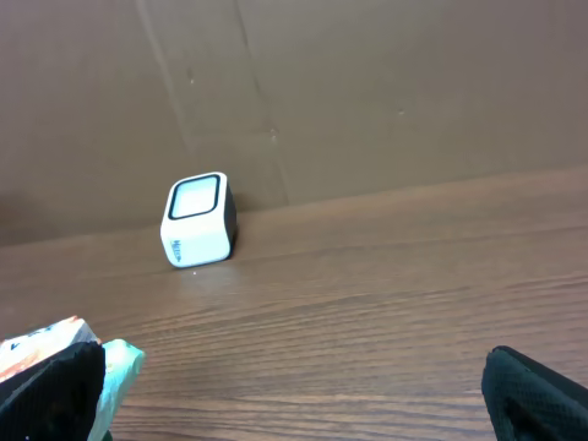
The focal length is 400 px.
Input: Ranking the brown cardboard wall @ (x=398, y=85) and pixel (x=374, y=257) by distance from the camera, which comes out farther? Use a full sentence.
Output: Between the brown cardboard wall @ (x=398, y=85) and pixel (x=374, y=257), the object deeper in the scene is the brown cardboard wall @ (x=398, y=85).
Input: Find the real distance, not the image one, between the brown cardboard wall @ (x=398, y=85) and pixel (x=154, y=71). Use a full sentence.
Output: The straight-line distance between the brown cardboard wall @ (x=398, y=85) and pixel (x=154, y=71) is 0.361 meters.
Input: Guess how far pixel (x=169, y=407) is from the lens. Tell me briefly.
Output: The scene depth at pixel (x=169, y=407) is 0.332 meters.
